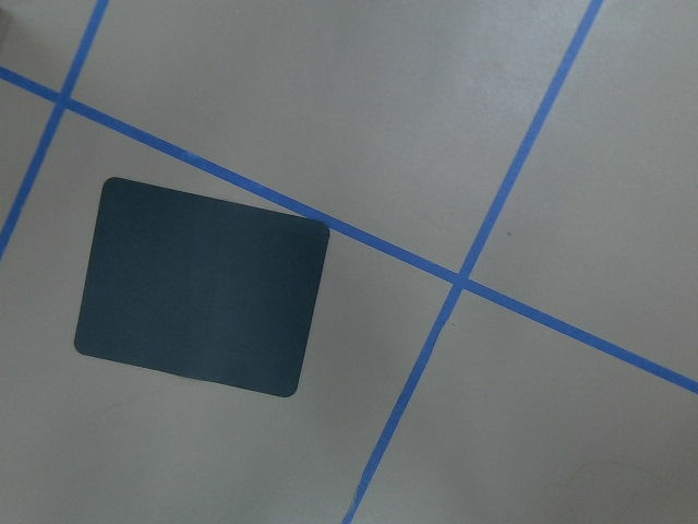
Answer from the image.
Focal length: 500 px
Question: Checking: how far is the spot at column 96, row 35 from my camera right now?
a) 20.9 cm
b) 9.8 cm
c) 44.6 cm
Answer: c

Question: I want to know how far the spot at column 146, row 360 is from the camera.
a) 46.2 cm
b) 86.7 cm
Answer: a

Question: What's the spatial distance between the spot at column 435, row 409 and the spot at column 341, row 19?
a) 161.4 cm
b) 341.0 cm
c) 36.2 cm
d) 76.4 cm
Answer: c

